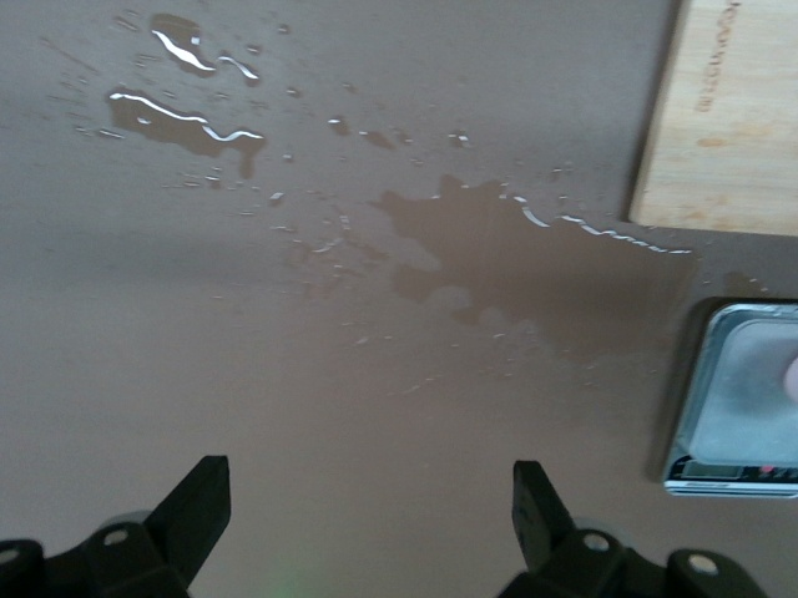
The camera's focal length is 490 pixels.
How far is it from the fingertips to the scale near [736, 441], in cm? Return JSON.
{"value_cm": 40.7}
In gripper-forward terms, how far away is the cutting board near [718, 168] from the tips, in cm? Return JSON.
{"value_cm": 20.9}
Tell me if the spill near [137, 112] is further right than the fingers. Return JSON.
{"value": false}
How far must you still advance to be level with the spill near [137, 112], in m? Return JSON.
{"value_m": 0.212}
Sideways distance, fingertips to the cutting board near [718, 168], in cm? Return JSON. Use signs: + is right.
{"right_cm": 24.7}
